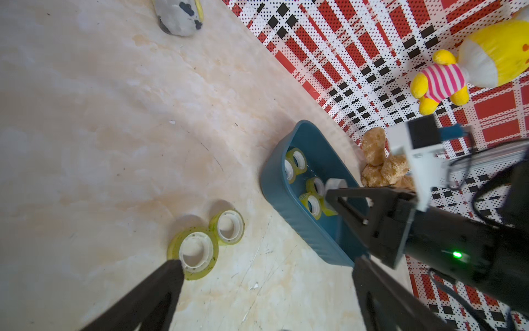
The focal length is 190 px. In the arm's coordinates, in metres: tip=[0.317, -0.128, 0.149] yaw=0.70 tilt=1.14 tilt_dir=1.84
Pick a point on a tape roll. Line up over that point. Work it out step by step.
Tape roll: pixel (193, 246)
Going straight down, the gripper lands at: (180, 270)
Offset right in the picture ≈ 0.015 m
Offset up in the picture ≈ 0.023 m
Picture right, in the arm's axes = (cos(yaw), sin(yaw)) = (cos(0.70), sin(0.70)) = (0.765, 0.644)
Picture up, in the arm's axes = (-sin(yaw), cos(yaw)) = (-0.644, 0.765)
Move = offset right × picture right + offset up × picture up = 0.015 × (0.765, 0.644) + 0.023 × (-0.644, 0.765) = (-0.003, 0.027) m
New position = tip + move = (0.317, -0.128) + (-0.003, 0.027) = (0.314, -0.101) m
Distance to move = √((-0.003)² + 0.027²) = 0.027 m
Lined up before the move (within 0.02 m)? 0.027 ≥ 0.02, so no
